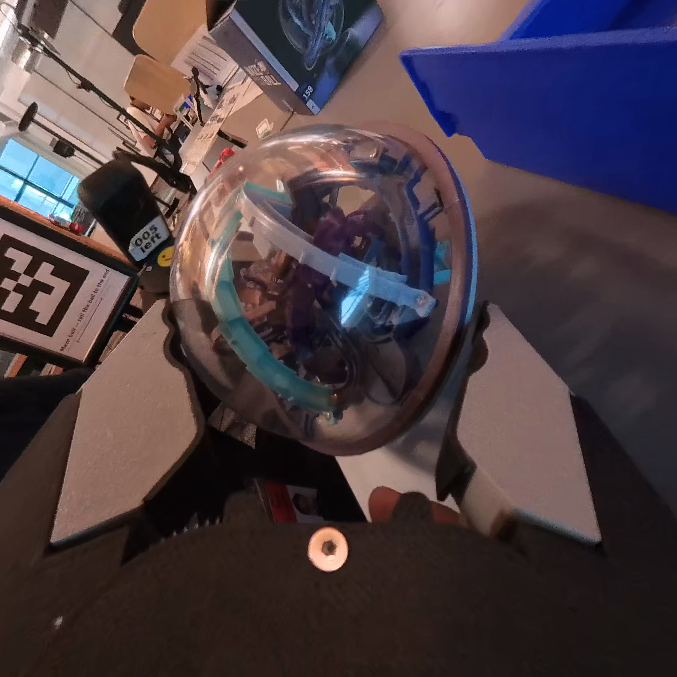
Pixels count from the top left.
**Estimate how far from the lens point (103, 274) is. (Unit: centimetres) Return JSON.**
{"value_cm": 66.8}

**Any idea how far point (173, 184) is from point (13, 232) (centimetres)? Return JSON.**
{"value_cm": 315.4}

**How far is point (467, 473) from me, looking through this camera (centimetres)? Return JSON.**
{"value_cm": 6.9}

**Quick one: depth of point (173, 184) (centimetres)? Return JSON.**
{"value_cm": 322.5}

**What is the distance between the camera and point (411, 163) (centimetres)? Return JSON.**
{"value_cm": 12.5}

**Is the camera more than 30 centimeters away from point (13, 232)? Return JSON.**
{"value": true}

